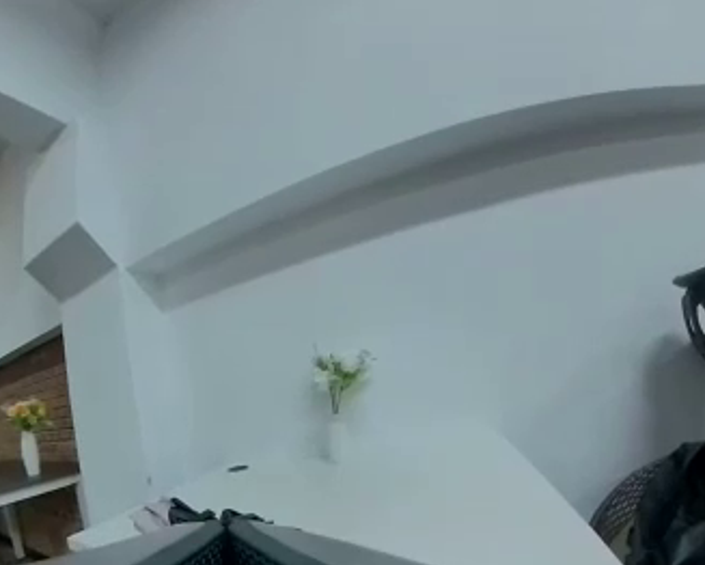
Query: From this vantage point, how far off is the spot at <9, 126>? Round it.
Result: It's roughly 81 centimeters from the lens.
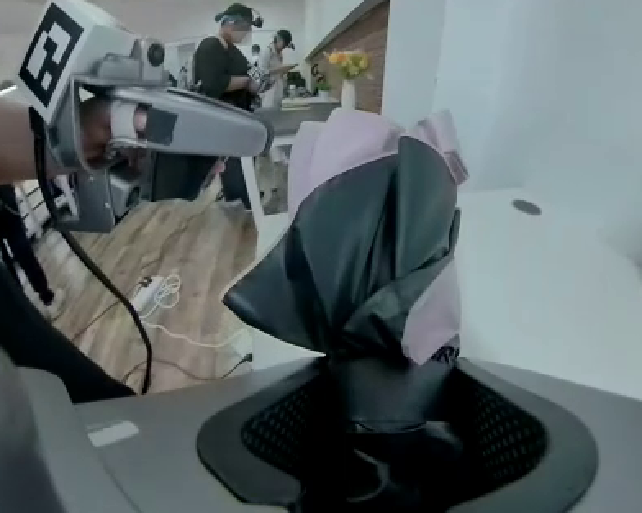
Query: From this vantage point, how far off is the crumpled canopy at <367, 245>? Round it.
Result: It's roughly 9 centimeters from the lens.
